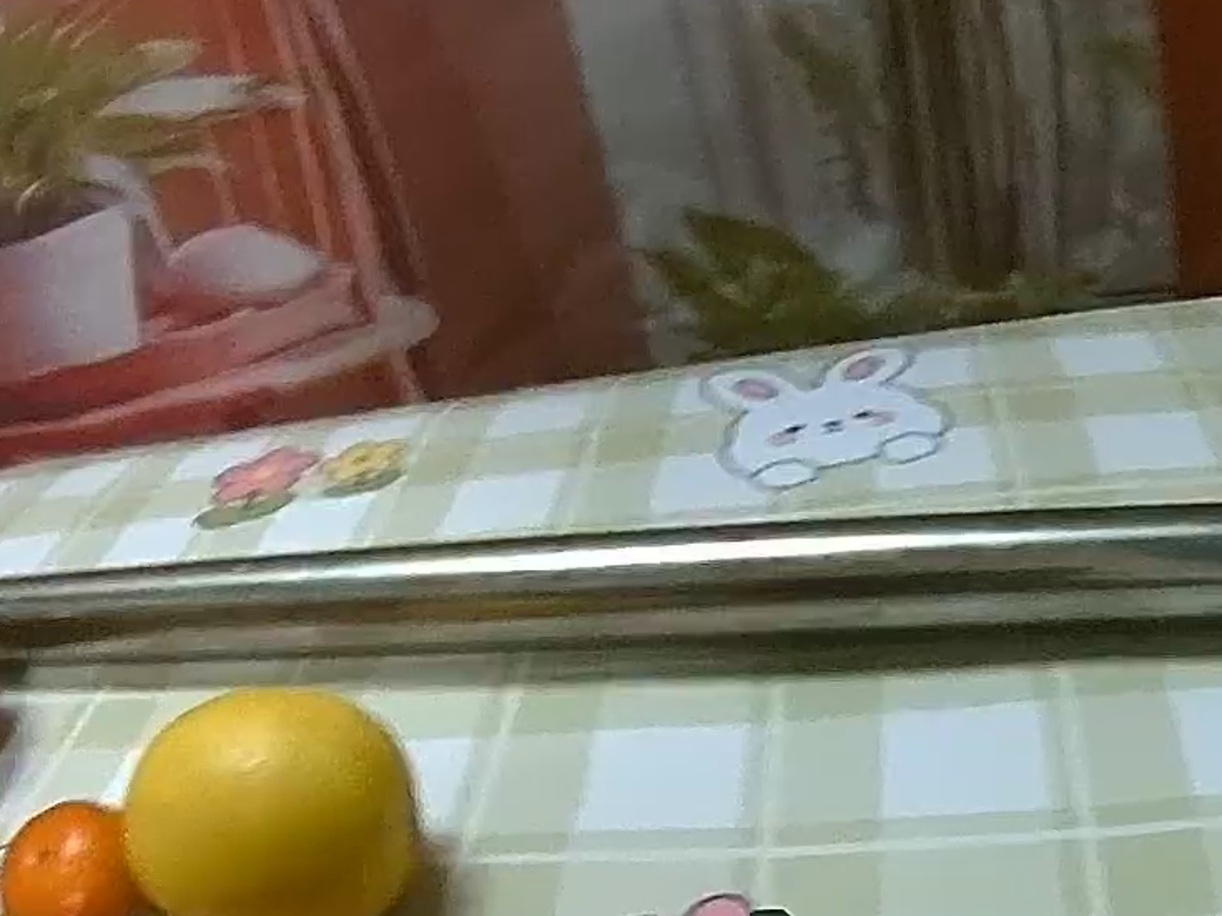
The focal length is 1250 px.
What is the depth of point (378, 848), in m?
0.240
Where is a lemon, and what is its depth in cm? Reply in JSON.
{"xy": [265, 812], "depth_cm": 23.3}
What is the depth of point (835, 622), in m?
0.274
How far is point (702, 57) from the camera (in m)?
0.539
